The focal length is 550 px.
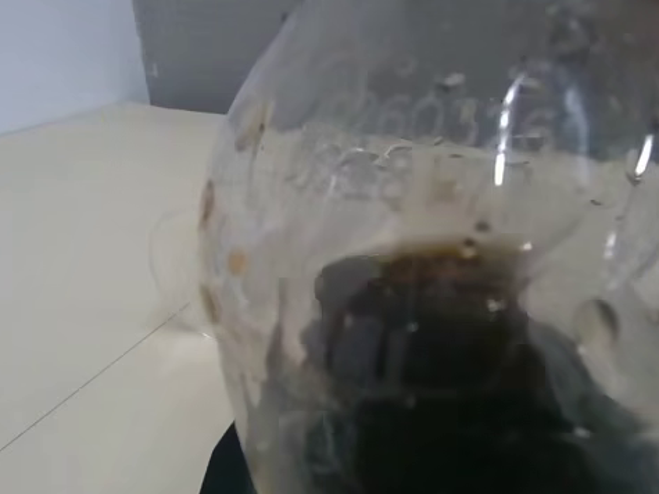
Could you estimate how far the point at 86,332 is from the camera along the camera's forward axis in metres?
0.267

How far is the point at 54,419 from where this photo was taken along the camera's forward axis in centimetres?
21.4

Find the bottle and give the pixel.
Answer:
(493,293)

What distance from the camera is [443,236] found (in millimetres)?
162

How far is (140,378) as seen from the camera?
0.235 meters

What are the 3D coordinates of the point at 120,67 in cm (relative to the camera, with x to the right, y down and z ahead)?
(-27.9, -23.9, 76.4)

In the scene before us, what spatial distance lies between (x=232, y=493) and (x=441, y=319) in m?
0.061

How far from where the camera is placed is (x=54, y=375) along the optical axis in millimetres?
239

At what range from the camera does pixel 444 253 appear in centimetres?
15.4

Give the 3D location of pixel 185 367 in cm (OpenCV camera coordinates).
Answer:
(-6.3, 5.3, 24.1)

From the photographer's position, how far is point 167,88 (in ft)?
2.582

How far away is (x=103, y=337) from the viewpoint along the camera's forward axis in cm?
26.2
